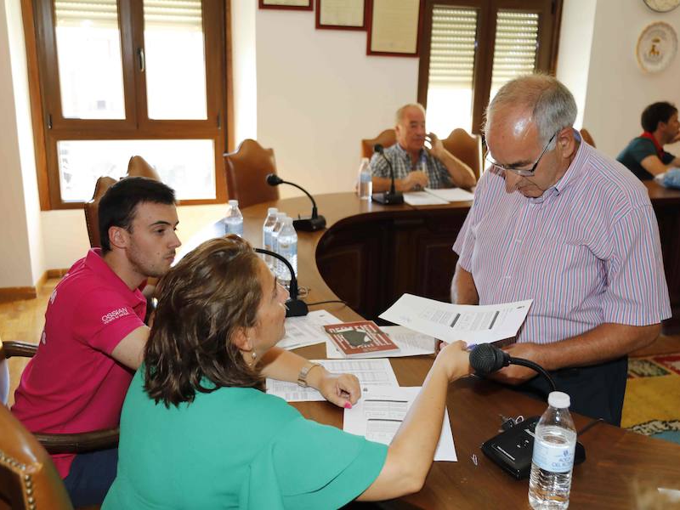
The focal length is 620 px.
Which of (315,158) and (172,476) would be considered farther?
(315,158)

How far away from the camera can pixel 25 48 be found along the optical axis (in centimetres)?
439

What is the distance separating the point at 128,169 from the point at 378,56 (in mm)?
2704

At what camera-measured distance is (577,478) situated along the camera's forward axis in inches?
44.8

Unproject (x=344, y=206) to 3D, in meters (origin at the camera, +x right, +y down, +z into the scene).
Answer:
(0.03, -0.27, 3.49)

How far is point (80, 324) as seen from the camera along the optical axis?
1.55 meters

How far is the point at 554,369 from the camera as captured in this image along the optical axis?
1.60 meters

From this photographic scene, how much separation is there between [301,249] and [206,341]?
5.42 feet

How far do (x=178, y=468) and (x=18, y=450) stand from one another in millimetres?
265

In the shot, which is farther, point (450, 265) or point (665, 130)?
point (665, 130)

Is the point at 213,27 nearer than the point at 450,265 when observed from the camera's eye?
No

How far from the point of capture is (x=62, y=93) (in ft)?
15.1

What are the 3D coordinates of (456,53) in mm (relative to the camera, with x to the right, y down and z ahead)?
(993, -1727, 5264)

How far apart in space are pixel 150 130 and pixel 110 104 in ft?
1.08

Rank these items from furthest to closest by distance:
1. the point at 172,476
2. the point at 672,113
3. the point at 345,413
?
1. the point at 672,113
2. the point at 345,413
3. the point at 172,476

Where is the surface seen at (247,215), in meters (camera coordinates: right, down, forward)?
(-0.48, -0.21, 3.24)

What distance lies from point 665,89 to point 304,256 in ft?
14.7

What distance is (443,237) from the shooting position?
376cm

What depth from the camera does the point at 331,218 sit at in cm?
320

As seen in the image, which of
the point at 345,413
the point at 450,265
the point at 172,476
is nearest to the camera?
the point at 172,476

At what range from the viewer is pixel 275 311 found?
1.15 m

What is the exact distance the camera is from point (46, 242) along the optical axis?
15.4ft

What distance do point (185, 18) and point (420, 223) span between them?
2530mm
